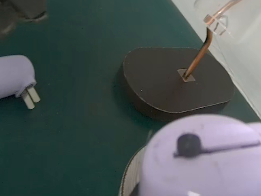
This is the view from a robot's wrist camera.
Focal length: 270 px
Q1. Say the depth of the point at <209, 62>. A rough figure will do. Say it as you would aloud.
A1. five hundred seven millimetres

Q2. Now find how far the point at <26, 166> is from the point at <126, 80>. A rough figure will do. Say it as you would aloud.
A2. one hundred forty-nine millimetres

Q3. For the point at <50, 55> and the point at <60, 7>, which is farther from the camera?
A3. the point at <60, 7>

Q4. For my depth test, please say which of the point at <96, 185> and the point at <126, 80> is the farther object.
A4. the point at <126, 80>

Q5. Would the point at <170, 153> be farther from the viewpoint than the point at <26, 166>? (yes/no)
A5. no

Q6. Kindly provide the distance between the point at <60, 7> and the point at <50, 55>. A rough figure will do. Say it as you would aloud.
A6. one hundred three millimetres

